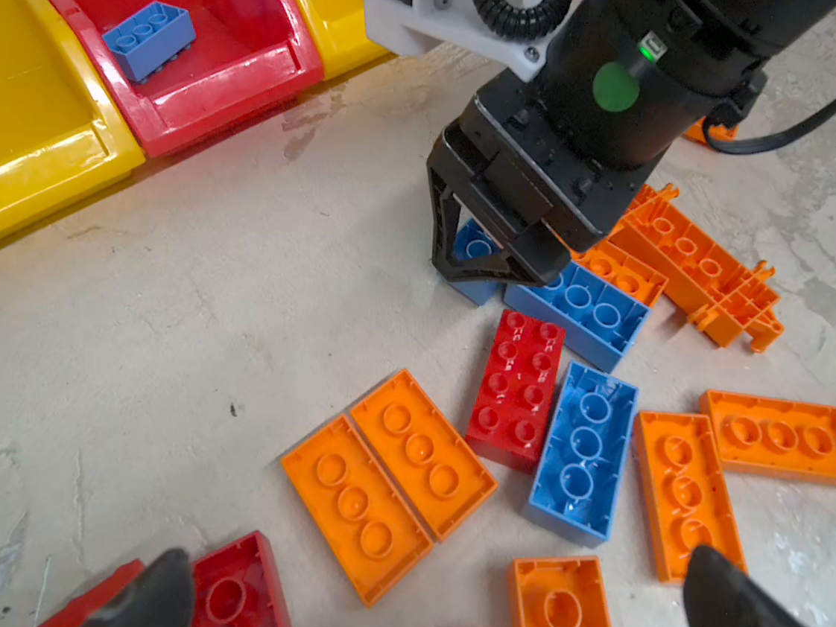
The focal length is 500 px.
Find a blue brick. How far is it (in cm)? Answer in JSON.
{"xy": [571, 506], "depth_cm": 20.2}
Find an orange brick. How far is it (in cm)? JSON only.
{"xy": [378, 540], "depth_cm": 19.7}
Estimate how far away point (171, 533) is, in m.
0.204
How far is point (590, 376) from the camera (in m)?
0.228
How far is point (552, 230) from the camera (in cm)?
19.9
